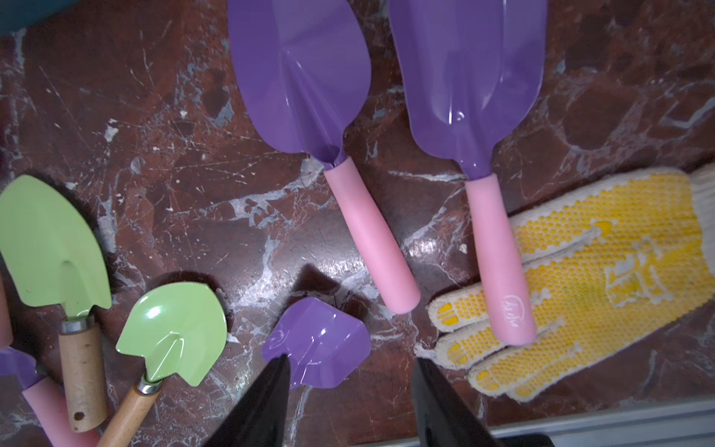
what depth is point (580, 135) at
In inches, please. about 5.9 in
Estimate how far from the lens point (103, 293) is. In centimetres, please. about 19.4 cm
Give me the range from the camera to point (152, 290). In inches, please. about 7.4 in
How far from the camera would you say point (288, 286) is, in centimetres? about 19.4 cm
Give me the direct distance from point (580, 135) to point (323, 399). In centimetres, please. about 27.1 cm
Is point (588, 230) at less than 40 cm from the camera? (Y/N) Y
